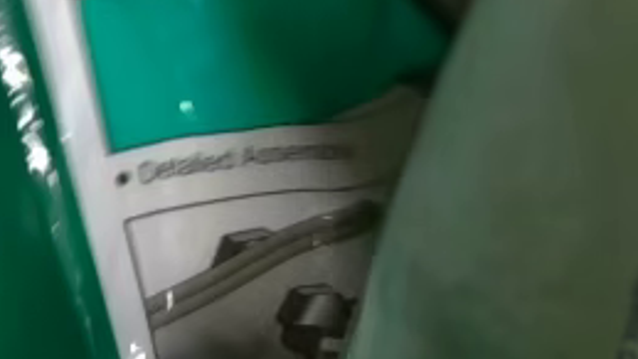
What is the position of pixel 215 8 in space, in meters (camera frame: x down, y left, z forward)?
(-0.019, 0.012, 0.088)

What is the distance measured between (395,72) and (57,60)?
0.040 meters

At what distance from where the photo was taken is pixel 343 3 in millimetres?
93

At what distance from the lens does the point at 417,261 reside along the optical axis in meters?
0.087

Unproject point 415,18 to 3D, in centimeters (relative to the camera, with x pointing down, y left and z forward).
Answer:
(-1.9, -1.1, 9.7)

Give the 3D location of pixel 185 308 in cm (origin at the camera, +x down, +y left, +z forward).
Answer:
(1.6, 1.6, 9.7)

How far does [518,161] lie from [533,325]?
18 millimetres

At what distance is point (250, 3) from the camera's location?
8.9 centimetres

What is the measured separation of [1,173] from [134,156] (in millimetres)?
15

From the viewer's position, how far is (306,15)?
0.092 metres

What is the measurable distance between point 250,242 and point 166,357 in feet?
0.060

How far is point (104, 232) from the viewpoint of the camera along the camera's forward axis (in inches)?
3.63

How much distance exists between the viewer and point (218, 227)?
9.4 centimetres

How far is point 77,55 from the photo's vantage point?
0.086m

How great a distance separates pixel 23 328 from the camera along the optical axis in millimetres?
94

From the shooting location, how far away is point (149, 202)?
92 mm
